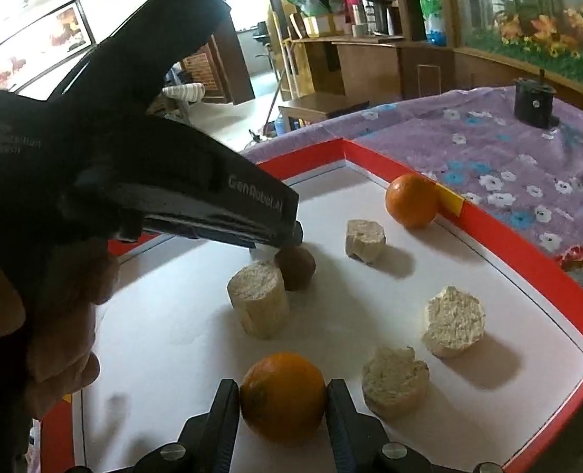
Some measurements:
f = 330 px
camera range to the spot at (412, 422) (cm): 10.8
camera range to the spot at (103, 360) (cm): 16.2
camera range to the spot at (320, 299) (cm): 16.8
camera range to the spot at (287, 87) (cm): 211.5
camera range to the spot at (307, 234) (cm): 21.8
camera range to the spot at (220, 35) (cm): 308.9
